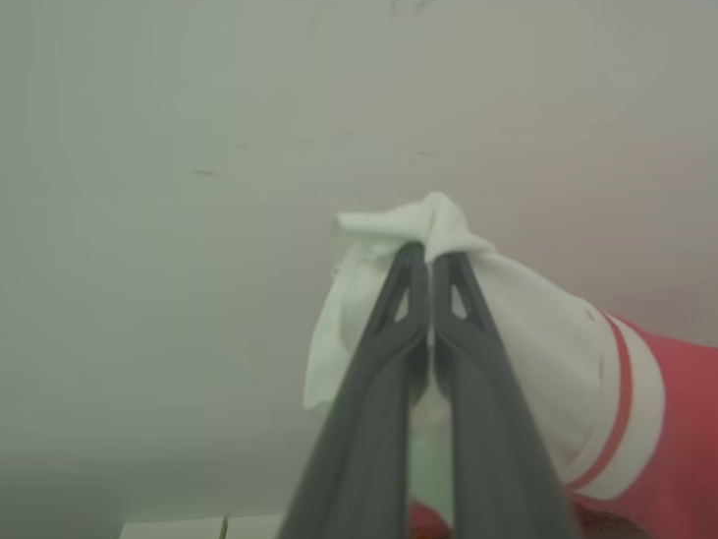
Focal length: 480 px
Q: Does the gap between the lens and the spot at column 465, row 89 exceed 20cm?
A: yep
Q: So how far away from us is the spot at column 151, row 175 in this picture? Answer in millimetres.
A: 293mm
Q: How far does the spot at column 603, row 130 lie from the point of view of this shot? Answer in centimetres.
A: 25.1cm
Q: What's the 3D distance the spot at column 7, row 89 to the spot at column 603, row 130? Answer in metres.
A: 0.321m
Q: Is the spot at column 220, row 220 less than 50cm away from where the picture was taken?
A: yep
